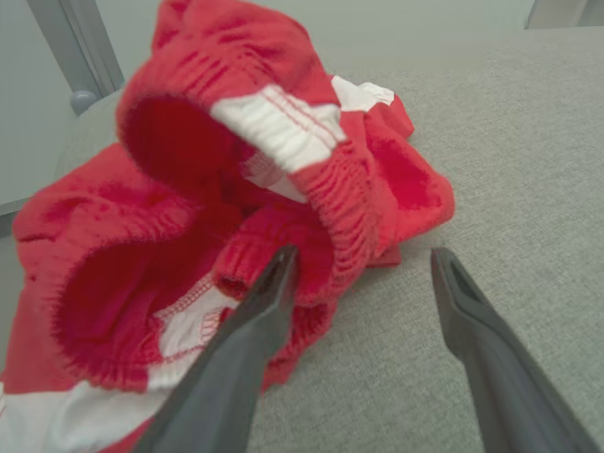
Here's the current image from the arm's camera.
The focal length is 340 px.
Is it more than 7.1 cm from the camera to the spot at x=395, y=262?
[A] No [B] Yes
B
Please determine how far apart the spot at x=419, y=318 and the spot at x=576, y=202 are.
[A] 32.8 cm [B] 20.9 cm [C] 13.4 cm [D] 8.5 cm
C
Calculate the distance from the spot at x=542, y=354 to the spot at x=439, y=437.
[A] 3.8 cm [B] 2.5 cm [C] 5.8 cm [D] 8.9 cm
C
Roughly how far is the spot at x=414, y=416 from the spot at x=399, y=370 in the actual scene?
1.9 cm
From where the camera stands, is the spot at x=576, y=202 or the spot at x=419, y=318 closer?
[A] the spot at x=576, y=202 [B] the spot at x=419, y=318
B
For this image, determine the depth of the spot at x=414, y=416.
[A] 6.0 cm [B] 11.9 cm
B
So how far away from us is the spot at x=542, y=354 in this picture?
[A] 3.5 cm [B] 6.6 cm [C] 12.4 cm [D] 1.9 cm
C
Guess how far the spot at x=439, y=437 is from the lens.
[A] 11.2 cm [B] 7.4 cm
A
